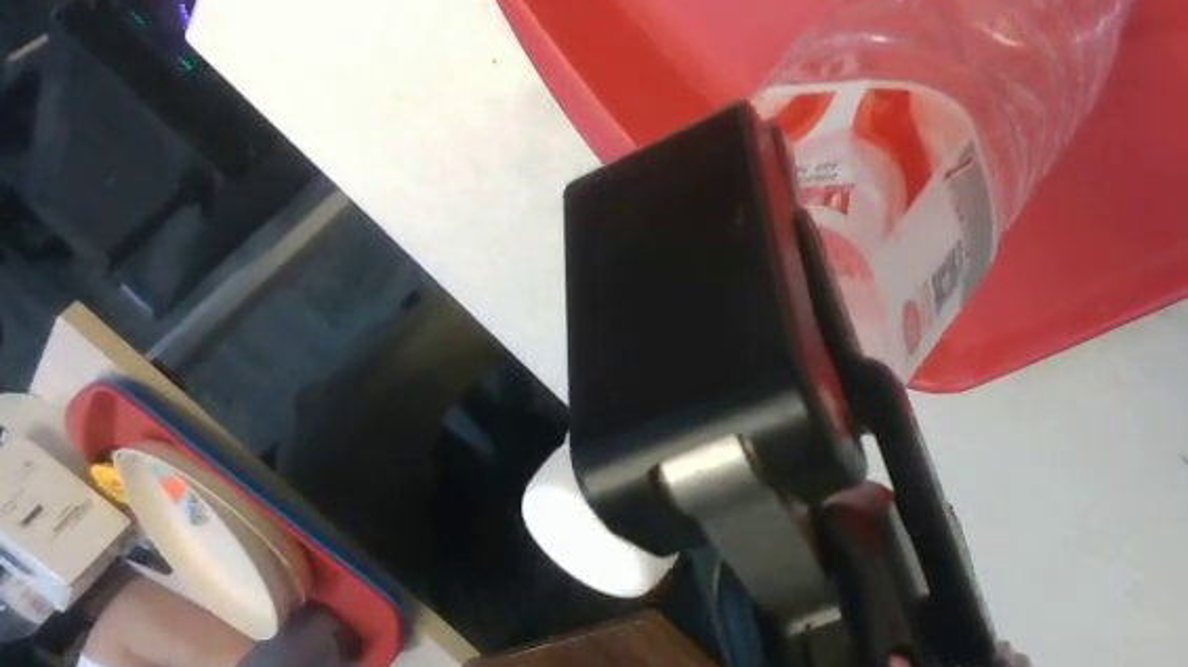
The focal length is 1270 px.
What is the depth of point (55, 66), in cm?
131.6
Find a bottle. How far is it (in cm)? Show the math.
Pixel: (928, 110)
Opposite edges: (796, 45), (1029, 195)
Size in the image = √((1029 - 796)² + (195 - 45)²) = 277 px
Real size ≈ 6.5 cm
Depth = focal length · real size / size in the image = 1270 · 6.5 / 277 = 29.8 cm
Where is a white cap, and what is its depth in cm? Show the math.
Pixel: (562, 522)
Opposite edges: (536, 476), (644, 593)
Size in the image = √((644 - 536)² + (593 - 476)²) = 159 px
Real size ≈ 3.1 cm
Depth = focal length · real size / size in the image = 1270 · 3.1 / 159 = 24.8 cm
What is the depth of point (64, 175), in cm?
147.0
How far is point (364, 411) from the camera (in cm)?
158.3
